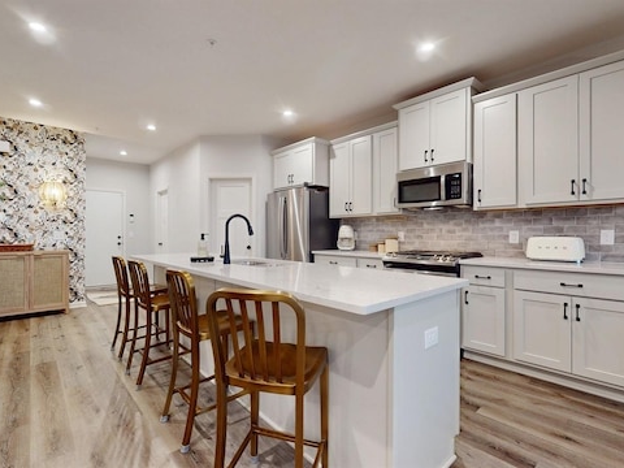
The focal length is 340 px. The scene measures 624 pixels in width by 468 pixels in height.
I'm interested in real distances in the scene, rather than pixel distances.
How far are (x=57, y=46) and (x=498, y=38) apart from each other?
353cm

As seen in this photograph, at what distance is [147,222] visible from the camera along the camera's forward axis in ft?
23.9

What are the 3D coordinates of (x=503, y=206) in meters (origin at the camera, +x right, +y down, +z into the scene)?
(1.68, -0.25, 3.06)

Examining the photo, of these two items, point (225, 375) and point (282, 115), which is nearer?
point (225, 375)

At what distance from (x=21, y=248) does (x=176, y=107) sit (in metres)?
2.82

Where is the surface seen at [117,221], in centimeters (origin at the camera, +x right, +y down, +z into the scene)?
(-410, -26, 685)

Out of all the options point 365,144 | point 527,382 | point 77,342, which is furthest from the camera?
point 365,144

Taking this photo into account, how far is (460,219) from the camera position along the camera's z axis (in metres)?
3.66

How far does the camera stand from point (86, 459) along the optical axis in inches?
65.2

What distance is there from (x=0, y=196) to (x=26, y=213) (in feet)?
1.16

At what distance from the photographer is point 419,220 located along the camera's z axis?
13.1 ft

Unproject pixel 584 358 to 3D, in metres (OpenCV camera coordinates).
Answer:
(1.91, 0.88, 2.48)

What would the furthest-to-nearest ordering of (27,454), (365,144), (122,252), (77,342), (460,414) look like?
1. (122,252)
2. (365,144)
3. (77,342)
4. (460,414)
5. (27,454)

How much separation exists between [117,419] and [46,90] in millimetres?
3467

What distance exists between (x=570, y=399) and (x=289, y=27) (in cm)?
331

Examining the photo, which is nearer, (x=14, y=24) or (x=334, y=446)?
(x=334, y=446)

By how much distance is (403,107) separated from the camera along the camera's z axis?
3656 mm

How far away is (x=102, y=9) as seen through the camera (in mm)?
2229

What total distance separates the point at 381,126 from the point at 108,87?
9.96 feet

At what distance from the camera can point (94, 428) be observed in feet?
6.28

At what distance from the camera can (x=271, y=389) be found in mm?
1318

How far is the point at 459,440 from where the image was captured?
1920 mm

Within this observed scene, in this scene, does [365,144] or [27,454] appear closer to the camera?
[27,454]
